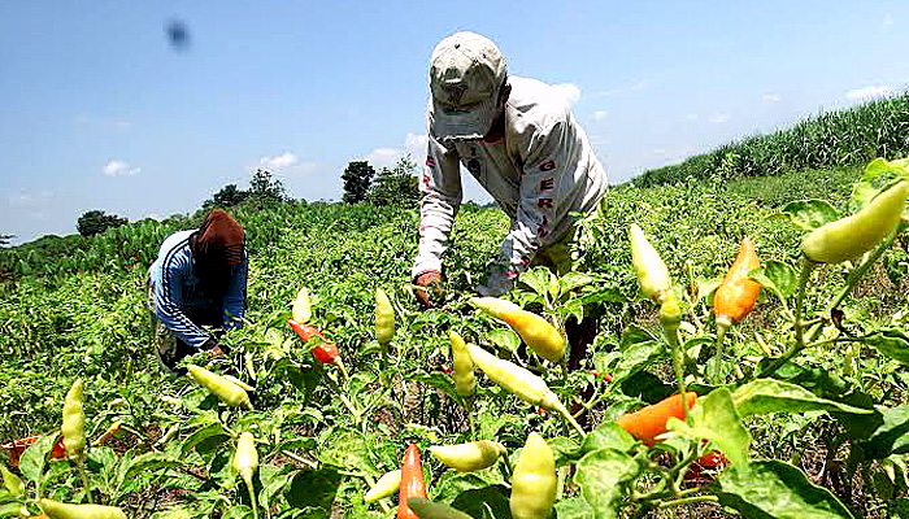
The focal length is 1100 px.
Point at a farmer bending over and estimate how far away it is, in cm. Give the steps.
Pixel: (503, 162)
Edge pixels: (472, 33), (510, 287)
Size in the image = sqrt((510 - 472)^2 + (287 - 33)^2) = 257 px
Real size ≈ 68.4 cm
Depth = focal length * real size / size in the image = 1100 * 68.4 / 257 = 292.8 cm
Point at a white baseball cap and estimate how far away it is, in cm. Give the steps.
Pixel: (465, 86)
Edge pixels: (459, 139), (472, 33)
Size in the image = sqrt((472 - 459)^2 + (139 - 33)^2) = 107 px
Real size ≈ 27.1 cm
Depth = focal length * real size / size in the image = 1100 * 27.1 / 107 = 278.6 cm
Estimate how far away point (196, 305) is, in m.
4.160
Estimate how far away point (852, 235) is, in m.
1.226
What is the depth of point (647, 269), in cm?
135.5
